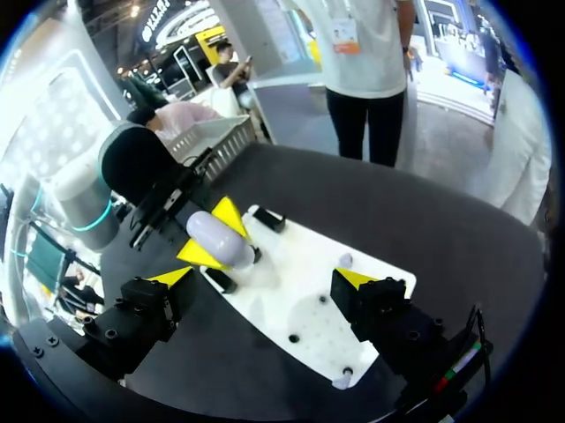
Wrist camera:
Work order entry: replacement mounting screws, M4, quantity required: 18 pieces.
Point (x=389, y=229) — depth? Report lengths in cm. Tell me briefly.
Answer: Around 22.9 centimeters.
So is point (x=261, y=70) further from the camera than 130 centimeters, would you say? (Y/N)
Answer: Y
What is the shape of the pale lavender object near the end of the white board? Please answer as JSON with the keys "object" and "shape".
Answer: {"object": "pale lavender object", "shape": "rounded cylinder"}
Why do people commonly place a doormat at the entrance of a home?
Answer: People commonly place a doormat at the entrance so that dirt and moisture can be wiped from shoes before entering.
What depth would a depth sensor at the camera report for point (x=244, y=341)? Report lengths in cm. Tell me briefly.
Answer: It's roughly 20.3 centimeters from the lens.
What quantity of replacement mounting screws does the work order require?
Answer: The work order requires 18 pieces.
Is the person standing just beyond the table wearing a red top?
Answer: No, the person standing just beyond the table is wearing a white top.
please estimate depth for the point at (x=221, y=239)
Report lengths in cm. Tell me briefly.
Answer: The camera is 11.5 centimeters from the point at (x=221, y=239).
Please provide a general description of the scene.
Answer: A dark table holds a flat white board, with black gripper parts with yellow tips reaching in from the lower edge of the view. A pale lavender, rounded object rests near one end of the board. Several people and brightly lit displays are visible in the background, which resembles an exhibition hall.
